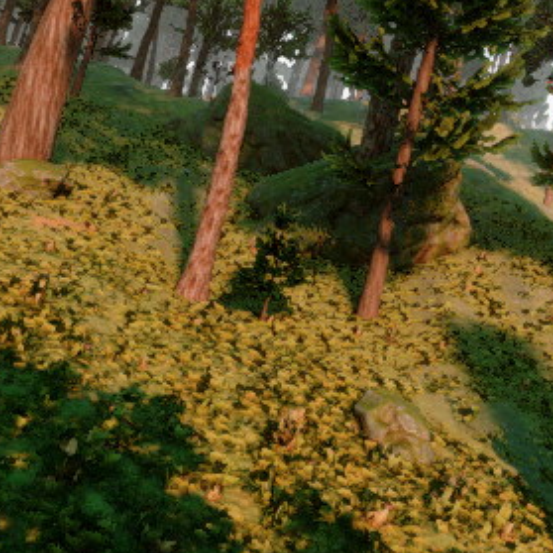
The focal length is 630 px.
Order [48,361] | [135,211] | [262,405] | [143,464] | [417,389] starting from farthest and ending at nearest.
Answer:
[135,211], [417,389], [262,405], [48,361], [143,464]

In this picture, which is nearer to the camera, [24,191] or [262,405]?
[262,405]

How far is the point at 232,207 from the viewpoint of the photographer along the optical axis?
101 feet

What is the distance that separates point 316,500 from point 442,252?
18988 mm

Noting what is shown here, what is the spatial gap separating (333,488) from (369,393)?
3.35 m

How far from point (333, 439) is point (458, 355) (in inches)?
320

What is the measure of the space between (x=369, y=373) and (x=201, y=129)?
67.6 ft

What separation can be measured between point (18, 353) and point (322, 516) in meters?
6.41

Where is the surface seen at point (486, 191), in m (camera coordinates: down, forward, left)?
(-5.31, 38.40, -13.24)

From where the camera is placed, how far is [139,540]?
1068 centimetres

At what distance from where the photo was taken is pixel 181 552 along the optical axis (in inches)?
424

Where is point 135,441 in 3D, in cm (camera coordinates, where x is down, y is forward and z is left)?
(284, 1300, 247)

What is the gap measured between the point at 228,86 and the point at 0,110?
1169cm

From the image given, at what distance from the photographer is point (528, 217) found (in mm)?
36092

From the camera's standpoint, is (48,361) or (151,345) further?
(151,345)

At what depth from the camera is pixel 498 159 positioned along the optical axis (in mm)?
66683

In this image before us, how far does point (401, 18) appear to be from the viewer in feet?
68.5

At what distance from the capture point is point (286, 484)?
12.7 m

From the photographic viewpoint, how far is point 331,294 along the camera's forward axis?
24192 mm

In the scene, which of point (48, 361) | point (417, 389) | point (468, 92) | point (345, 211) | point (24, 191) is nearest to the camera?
point (48, 361)

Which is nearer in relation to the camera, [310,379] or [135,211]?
[310,379]

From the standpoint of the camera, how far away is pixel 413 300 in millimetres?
24864

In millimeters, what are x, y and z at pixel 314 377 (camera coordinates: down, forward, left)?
(2481, 17523, -1084)
